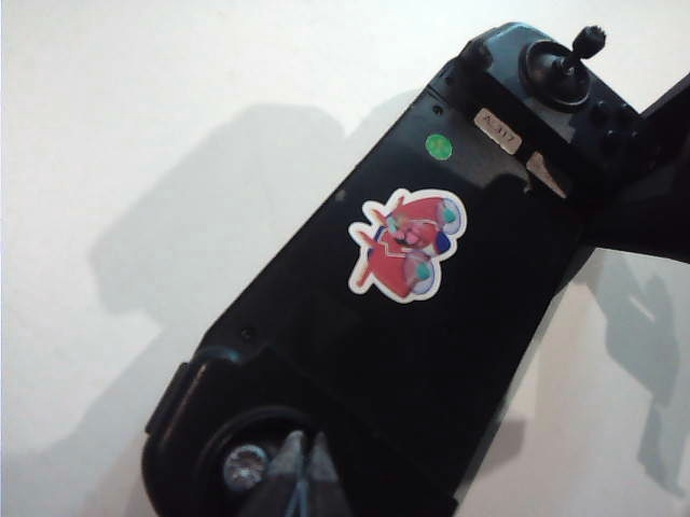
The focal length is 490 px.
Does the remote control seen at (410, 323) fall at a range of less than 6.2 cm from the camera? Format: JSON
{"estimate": false}

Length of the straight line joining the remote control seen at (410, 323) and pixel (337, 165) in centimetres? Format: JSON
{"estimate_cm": 7.1}

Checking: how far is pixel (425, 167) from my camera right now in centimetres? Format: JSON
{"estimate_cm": 16.6}

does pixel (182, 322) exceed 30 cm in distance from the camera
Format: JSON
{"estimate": false}

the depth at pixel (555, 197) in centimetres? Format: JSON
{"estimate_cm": 18.0}

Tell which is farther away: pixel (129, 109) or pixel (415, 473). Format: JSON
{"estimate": "pixel (129, 109)"}

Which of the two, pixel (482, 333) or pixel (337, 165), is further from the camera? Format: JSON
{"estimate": "pixel (337, 165)"}

